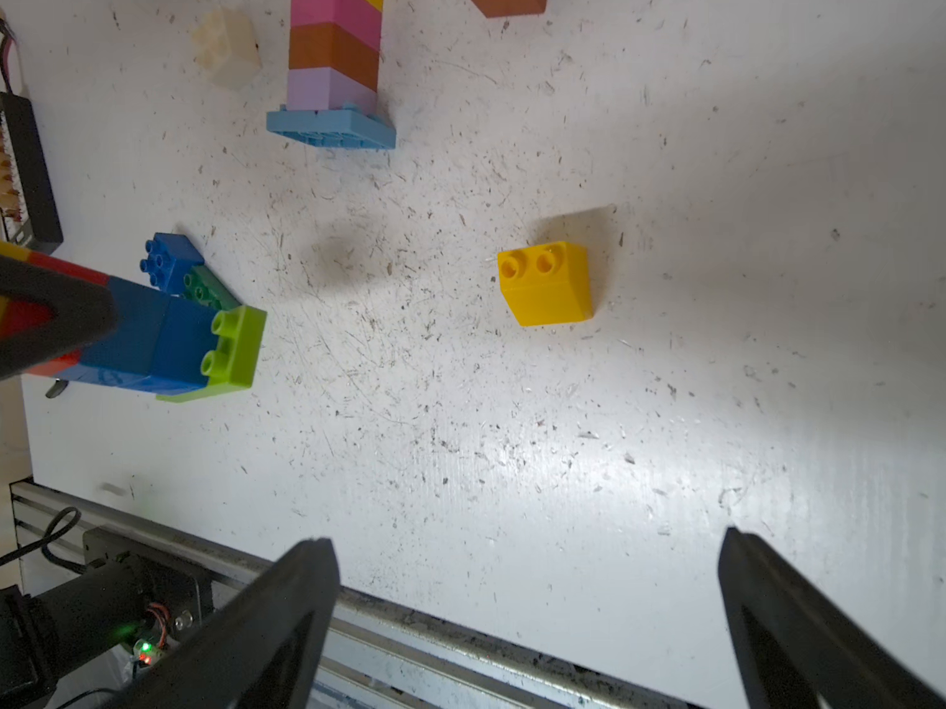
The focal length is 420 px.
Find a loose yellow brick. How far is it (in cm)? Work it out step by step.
Pixel: (546, 281)
Endpoints: (541, 245), (549, 324)
Size in the image = sqrt((549 - 541)**2 + (324 - 245)**2) = 79 px
Physical size ~ 3.4 cm
Distance = focal length * physical size / size in the image = 420 * 3.4 / 79 = 18.1 cm
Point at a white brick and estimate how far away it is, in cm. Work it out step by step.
Pixel: (225, 48)
Endpoints: (195, 55), (255, 42)
Size in the image = sqrt((255 - 195)**2 + (55 - 42)**2) = 61 px
Physical size ~ 4.0 cm
Distance = focal length * physical size / size in the image = 420 * 4.0 / 61 = 27.5 cm
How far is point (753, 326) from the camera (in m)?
0.169
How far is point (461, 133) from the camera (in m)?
0.217
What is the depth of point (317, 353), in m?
0.270
